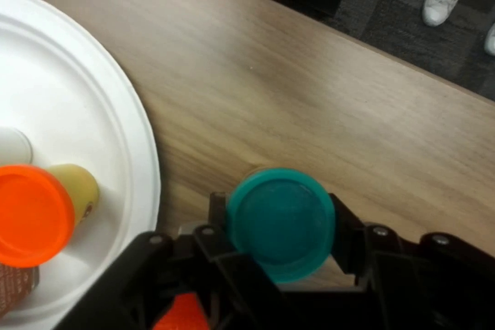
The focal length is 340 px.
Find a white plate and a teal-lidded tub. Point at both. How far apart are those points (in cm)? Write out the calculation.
White plate: at (55, 92), depth ≈ 20.4 cm
Teal-lidded tub: at (282, 231), depth ≈ 15.0 cm
Offset across the image ≈ 14.6 cm
Depth offset = 20.4 - 15.0 = 5.4 cm
Total distance = sqrt(offset across the image^2 + depth offset^2) = sqrt(14.6^2 + 5.4^2) = 15.6 cm
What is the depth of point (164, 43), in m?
0.198
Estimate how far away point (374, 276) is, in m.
0.093
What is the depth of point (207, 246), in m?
0.114
